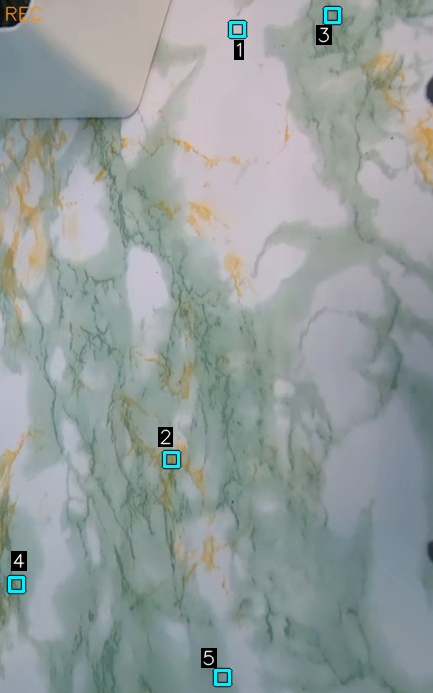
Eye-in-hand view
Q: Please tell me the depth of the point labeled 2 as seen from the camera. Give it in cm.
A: 19.9 centimeters.
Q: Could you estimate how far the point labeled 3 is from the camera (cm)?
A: 18.7 centimeters.
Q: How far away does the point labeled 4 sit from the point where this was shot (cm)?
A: 23.5 centimeters.
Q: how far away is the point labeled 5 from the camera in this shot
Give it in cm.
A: 17.7 centimeters.
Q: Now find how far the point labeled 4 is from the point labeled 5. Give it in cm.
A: 11.7 centimeters.
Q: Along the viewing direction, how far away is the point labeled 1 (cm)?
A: 20.9 centimeters.
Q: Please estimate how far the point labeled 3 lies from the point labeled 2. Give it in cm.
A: 20.6 centimeters.
